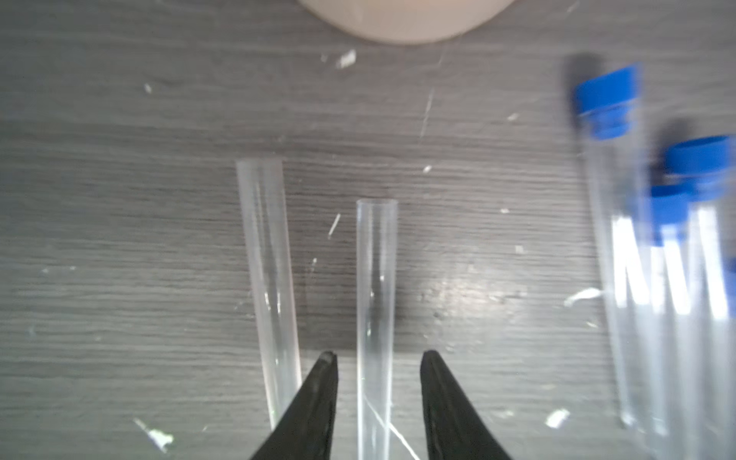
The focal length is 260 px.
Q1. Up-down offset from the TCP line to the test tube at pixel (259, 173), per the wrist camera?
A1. 5.9 cm up.

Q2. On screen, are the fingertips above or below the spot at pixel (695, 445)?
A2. Above.

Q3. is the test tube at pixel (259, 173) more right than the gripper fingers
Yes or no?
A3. No.

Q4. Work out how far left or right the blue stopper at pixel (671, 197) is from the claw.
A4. 10.7 cm to the right.

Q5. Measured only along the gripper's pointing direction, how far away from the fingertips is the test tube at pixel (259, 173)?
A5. ~3.4 cm.

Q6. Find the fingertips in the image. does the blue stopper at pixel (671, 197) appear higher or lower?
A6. Higher.

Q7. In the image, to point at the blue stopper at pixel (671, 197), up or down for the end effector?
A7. Up.

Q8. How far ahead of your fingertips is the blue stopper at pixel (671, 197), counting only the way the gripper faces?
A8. ~2.4 cm.

